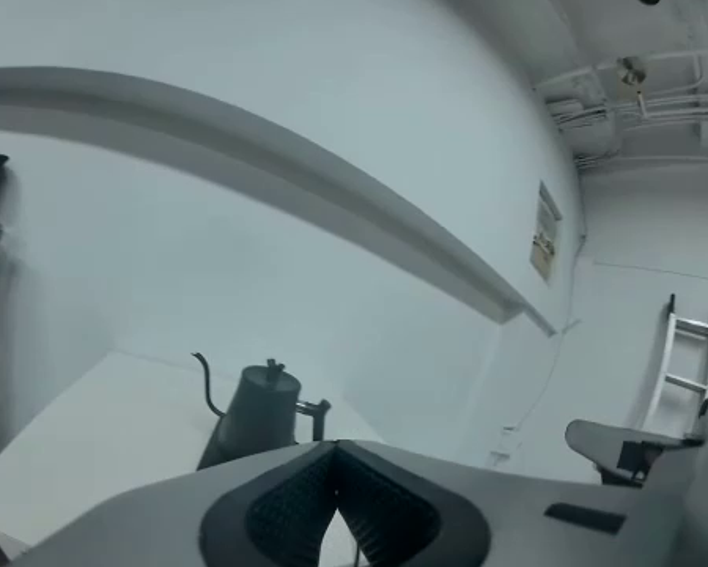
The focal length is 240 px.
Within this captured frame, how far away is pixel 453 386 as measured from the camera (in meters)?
1.189

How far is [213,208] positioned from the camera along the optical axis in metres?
0.649

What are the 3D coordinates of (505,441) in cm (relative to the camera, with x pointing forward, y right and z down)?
(131.6, 112.7, 108.5)

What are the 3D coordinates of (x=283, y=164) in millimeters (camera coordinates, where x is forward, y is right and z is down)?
(745, -224, -400)

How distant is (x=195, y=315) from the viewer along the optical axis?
24.70 inches

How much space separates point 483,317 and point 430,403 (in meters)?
0.581

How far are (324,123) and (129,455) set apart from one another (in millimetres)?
854

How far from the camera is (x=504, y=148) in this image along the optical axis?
3.400 ft

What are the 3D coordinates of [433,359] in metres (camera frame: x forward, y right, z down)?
(1.097, 0.396, 0.366)

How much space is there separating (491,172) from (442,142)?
1.050 ft

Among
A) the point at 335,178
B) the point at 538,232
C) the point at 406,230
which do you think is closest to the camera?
the point at 335,178

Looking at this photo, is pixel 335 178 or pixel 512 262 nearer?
pixel 335 178

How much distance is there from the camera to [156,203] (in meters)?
0.565

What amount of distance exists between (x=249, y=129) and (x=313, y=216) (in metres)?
0.335

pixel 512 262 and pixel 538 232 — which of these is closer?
pixel 512 262

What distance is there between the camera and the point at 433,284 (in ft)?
3.518

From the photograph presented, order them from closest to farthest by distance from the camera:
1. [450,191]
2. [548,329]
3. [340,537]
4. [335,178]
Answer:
[340,537]
[335,178]
[450,191]
[548,329]

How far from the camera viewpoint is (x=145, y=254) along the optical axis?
0.554 metres

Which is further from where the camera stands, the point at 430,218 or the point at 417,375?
the point at 417,375

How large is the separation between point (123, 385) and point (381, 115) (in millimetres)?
1026

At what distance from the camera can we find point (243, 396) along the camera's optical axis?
0.318m

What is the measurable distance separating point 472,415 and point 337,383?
98.9 centimetres

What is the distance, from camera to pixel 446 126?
2.756 ft
